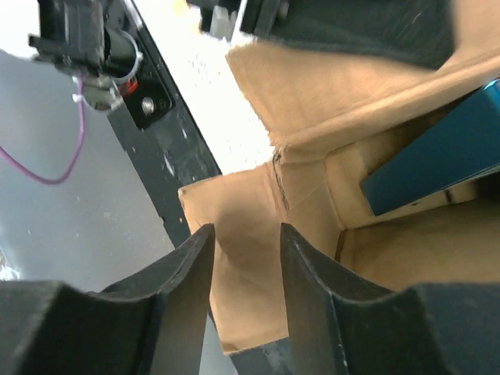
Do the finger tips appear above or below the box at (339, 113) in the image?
Below

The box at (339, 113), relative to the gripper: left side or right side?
Right

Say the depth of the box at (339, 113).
14.5 cm

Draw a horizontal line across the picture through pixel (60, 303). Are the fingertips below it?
No

